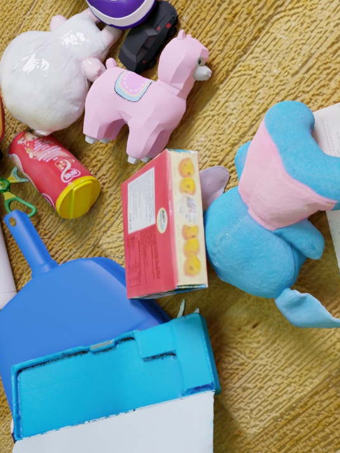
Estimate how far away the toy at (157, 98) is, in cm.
66.8
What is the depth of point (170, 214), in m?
0.618
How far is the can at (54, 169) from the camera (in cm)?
76.3
